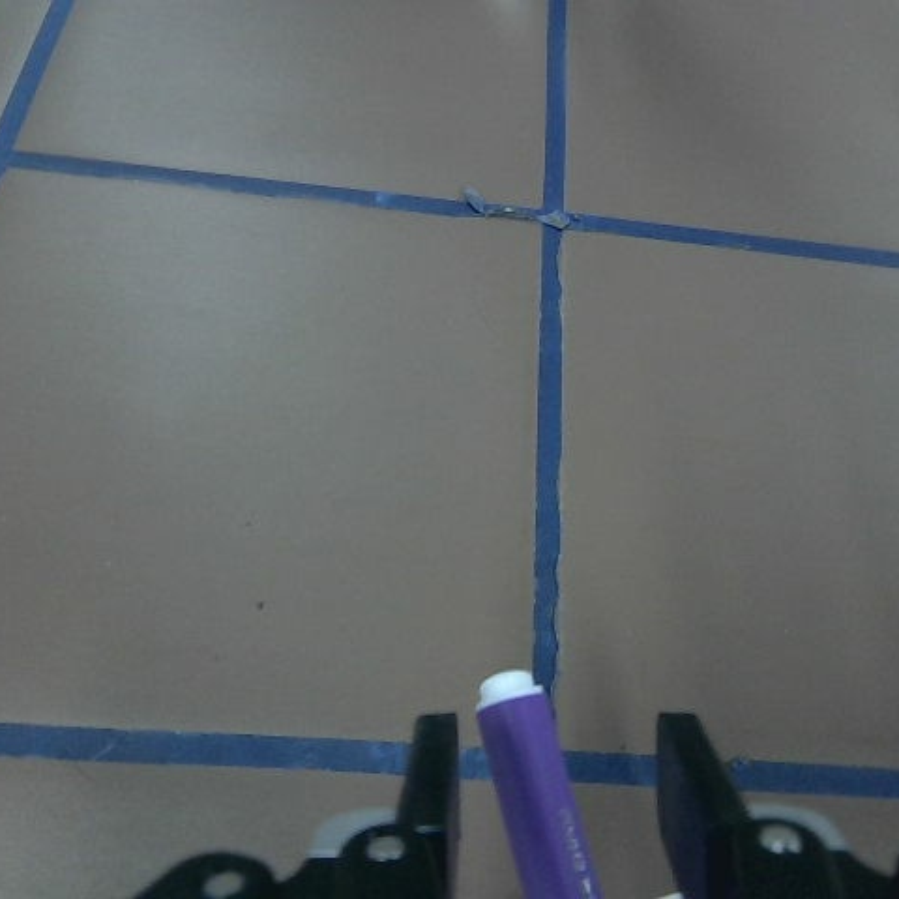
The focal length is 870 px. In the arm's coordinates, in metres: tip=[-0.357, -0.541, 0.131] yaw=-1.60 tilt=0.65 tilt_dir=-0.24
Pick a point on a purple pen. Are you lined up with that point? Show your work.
Purple pen: pixel (542, 815)
Spot straight below the gripper: (540, 780)
Offset right in the picture ≈ 0.000 m
Offset up in the picture ≈ -0.007 m
Picture right, in the arm's axes = (cos(yaw), sin(yaw)) = (cos(-1.60), sin(-1.60)) = (-0.029, -1.000)
Picture up, in the arm's axes = (-sin(yaw), cos(yaw)) = (1.000, -0.029)
Move = offset right × picture right + offset up × picture up = 0.000 × (-0.029, -1.000) + (-0.007) × (1.000, -0.029) = (-0.007, 0.000) m
New position = tip + move = (-0.357, -0.541) + (-0.007, 0.000) = (-0.364, -0.541) m
Distance to move = √((-0.007)² + 0.000²) = 0.007 m
Lined up (within 0.02 m)? 0.007 < 0.02, so yes
